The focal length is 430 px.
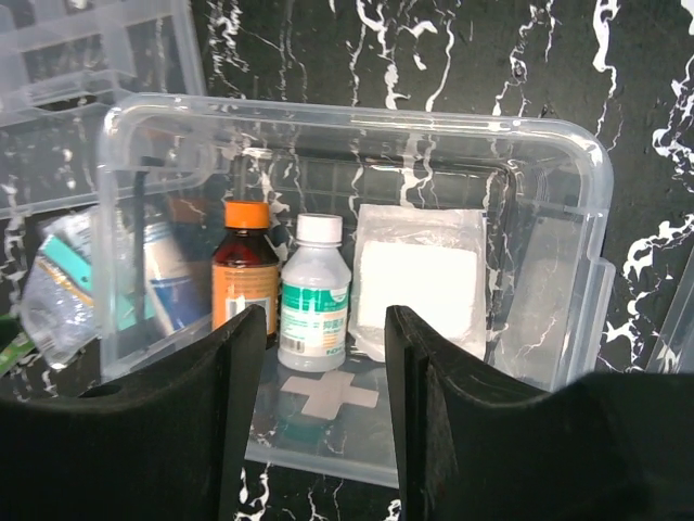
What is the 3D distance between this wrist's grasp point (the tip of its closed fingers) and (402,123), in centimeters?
8.0

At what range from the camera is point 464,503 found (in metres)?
0.068

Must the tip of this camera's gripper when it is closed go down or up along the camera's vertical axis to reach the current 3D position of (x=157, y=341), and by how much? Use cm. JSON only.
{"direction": "down", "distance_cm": 2.5}

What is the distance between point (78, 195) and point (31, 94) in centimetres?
8.1

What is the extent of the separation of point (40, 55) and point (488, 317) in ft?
1.240

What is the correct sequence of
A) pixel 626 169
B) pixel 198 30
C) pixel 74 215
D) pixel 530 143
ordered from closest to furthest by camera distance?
pixel 530 143
pixel 626 169
pixel 198 30
pixel 74 215

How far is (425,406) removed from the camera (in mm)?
82

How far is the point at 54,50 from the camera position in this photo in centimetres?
31.1

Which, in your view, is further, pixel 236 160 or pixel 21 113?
pixel 21 113

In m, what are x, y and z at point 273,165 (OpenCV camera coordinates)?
(-0.052, -0.070, 0.300)

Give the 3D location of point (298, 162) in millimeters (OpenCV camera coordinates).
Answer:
(-34, -71, 297)

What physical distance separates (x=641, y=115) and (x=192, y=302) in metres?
0.306

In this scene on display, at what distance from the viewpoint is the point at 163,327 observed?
0.775 ft

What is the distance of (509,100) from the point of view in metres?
0.269

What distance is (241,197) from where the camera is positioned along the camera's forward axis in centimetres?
30.9

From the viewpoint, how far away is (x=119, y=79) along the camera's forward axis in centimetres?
30.7

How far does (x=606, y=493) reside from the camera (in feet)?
0.113

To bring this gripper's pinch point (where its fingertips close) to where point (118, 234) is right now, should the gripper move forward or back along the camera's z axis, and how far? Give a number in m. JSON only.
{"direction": "forward", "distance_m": 0.050}

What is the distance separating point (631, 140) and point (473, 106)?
0.099 m

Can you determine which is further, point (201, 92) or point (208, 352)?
point (201, 92)

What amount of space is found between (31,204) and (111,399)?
35.5 cm

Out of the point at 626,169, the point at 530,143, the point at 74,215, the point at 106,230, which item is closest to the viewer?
the point at 530,143

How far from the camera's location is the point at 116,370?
0.210m

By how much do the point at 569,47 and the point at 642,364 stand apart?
0.211 m

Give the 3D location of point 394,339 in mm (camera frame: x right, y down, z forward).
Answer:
(13, 22, 124)

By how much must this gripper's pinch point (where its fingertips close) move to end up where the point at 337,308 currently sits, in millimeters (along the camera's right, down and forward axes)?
(2, 11, 122)

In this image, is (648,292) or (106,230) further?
(648,292)
